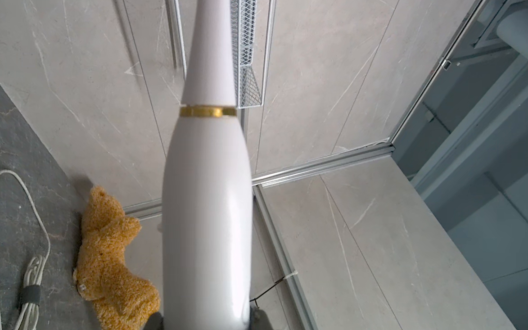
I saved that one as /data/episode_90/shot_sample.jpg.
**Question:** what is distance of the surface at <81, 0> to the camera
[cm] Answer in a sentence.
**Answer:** As far as I can tell, the surface at <81, 0> is 39.8 cm from the camera.

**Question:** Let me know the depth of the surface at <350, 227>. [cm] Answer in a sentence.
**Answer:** The distance between the lens and the surface at <350, 227> is 91.3 cm.

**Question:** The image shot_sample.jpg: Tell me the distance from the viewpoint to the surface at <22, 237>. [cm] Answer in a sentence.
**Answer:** The distance between the camera and the surface at <22, 237> comes out to 39.2 cm.

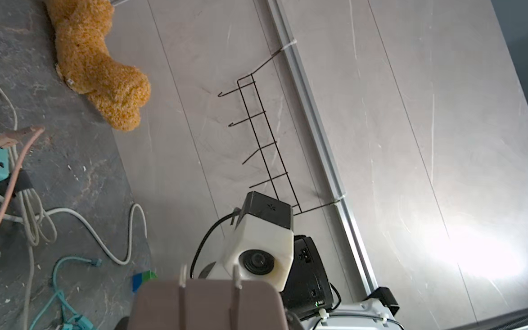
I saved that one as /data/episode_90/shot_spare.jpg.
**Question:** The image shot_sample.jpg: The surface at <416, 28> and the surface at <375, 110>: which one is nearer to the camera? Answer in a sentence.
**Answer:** Of the surface at <416, 28> and the surface at <375, 110>, the shallower in depth is the surface at <416, 28>.

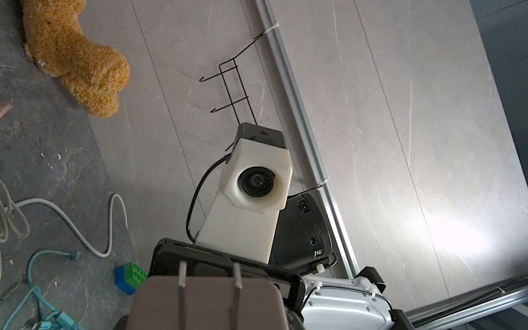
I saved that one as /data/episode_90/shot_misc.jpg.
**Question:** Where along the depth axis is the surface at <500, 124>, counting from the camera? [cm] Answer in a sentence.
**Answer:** The surface at <500, 124> appears at a camera distance of 80.8 cm.

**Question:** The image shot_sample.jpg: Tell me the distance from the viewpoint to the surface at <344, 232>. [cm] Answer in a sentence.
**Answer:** From the lens, the surface at <344, 232> is about 89.9 cm away.

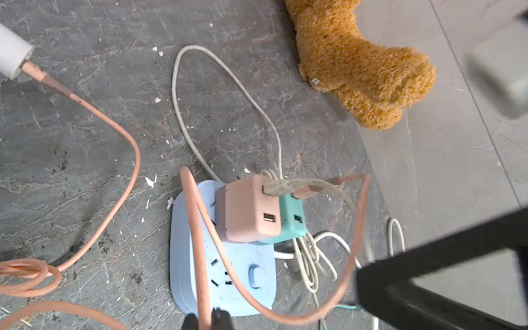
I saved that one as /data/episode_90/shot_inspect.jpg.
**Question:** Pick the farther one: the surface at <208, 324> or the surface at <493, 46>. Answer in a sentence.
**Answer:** Measured from the camera, the farther of the surface at <208, 324> and the surface at <493, 46> is the surface at <493, 46>.

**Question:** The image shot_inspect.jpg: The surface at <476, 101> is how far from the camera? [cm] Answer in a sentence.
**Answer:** Measured from the camera, the surface at <476, 101> is 59.9 cm away.

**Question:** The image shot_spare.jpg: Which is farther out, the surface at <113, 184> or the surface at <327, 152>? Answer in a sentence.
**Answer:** Of the two, the surface at <113, 184> and the surface at <327, 152>, the farther is the surface at <327, 152>.

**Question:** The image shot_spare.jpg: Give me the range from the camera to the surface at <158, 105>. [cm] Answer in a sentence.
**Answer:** The distance between the lens and the surface at <158, 105> is 74.0 cm.

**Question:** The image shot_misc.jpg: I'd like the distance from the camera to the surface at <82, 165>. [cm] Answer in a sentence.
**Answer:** Measured from the camera, the surface at <82, 165> is 54.0 cm away.

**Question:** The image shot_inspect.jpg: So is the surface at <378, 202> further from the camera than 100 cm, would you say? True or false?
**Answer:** false

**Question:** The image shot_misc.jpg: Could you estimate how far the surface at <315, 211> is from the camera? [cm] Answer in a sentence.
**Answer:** The z-distance from the camera to the surface at <315, 211> is 26.7 cm.

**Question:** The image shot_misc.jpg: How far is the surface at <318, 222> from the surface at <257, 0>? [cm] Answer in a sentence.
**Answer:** The straight-line distance between the surface at <318, 222> and the surface at <257, 0> is 60.3 cm.

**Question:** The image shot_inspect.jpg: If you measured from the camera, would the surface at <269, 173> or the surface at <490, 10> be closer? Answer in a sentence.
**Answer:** When the surface at <269, 173> and the surface at <490, 10> are compared by distance to the camera, the closer is the surface at <269, 173>.

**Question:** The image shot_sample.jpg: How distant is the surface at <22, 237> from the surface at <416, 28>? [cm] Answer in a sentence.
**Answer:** The straight-line distance between the surface at <416, 28> and the surface at <22, 237> is 81.6 cm.

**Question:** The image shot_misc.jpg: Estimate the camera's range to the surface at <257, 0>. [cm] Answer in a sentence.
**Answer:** Measured from the camera, the surface at <257, 0> is 70.9 cm away.

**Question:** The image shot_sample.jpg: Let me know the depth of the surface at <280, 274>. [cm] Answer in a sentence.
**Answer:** The camera sees the surface at <280, 274> at a depth of 80.2 cm.

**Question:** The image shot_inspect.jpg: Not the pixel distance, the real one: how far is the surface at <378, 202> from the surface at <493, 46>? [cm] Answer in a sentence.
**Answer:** The direct distance between the surface at <378, 202> and the surface at <493, 46> works out to 49.3 cm.

